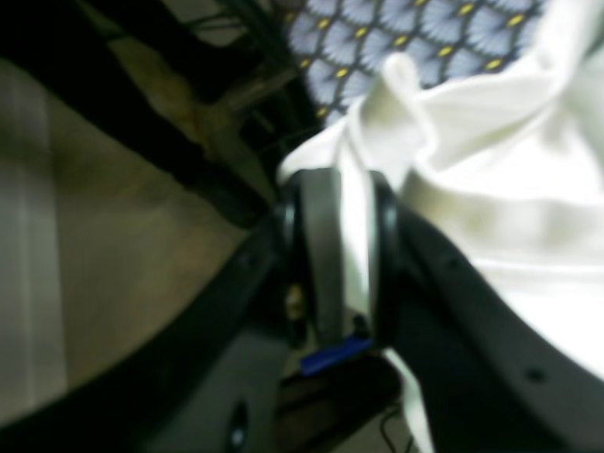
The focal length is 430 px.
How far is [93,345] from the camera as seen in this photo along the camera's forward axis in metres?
1.311

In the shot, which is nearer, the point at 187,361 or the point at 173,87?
the point at 187,361

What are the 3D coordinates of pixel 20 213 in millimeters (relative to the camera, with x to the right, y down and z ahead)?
(-881, -41, 1451)

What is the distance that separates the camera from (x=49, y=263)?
57.13 inches

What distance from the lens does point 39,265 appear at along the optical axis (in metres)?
1.429

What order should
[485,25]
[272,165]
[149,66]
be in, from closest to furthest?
[485,25] → [272,165] → [149,66]

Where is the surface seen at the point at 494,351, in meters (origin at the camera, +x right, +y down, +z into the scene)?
(0.028, 0.018, 0.058)

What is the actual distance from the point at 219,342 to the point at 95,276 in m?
1.435

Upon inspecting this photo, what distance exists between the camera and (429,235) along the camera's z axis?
88mm

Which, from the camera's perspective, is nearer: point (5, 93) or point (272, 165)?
point (272, 165)

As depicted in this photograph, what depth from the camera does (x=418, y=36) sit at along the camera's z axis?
0.238m

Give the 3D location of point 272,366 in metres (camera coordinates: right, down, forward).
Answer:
(-0.006, 0.029, 0.089)

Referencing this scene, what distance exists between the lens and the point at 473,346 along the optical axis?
6.0 cm

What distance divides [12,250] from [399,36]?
1483 mm

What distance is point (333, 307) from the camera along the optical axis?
98mm

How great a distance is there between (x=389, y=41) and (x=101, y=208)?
1349 millimetres

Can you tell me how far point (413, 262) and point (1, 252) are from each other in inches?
62.02

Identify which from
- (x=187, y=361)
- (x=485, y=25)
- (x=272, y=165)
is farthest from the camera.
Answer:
(x=272, y=165)

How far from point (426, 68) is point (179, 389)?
0.223 metres

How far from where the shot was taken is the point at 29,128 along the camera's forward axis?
158.7 centimetres

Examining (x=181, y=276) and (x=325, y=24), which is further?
(x=181, y=276)

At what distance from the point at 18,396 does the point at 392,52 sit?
1.432 m

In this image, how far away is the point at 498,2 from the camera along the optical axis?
8.70 inches
